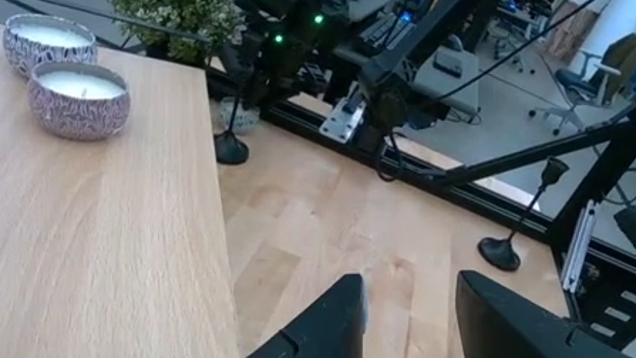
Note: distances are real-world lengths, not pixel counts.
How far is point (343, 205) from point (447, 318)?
0.216m

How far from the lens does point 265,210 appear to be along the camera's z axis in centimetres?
58.7

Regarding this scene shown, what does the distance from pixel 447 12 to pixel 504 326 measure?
2.145 ft

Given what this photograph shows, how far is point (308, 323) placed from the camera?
7.7 centimetres

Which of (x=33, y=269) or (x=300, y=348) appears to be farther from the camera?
(x=33, y=269)

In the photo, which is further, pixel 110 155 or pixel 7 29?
pixel 7 29

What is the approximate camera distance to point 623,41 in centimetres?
435.2

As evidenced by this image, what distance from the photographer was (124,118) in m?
0.354

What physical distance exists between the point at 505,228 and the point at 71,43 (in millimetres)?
652

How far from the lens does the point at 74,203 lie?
0.288m

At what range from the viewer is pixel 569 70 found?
190.52 inches

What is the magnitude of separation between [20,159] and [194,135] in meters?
0.124

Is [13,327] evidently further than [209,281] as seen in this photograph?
No

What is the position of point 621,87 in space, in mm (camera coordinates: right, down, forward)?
(3048, -930, 4390)

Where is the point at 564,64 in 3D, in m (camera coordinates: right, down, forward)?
(2.732, -1.274, 4.929)

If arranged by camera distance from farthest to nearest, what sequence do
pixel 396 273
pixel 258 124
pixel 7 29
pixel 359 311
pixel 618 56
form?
1. pixel 618 56
2. pixel 258 124
3. pixel 396 273
4. pixel 7 29
5. pixel 359 311

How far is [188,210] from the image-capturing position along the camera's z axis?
31.4cm

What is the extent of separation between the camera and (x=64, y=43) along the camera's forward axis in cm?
38.0

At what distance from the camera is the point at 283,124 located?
78.4 centimetres

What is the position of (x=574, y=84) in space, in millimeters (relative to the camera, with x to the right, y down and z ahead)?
(2719, -1008, 4692)

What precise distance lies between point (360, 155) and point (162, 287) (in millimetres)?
549

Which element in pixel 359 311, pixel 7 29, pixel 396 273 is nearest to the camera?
pixel 359 311

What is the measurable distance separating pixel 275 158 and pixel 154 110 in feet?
0.995
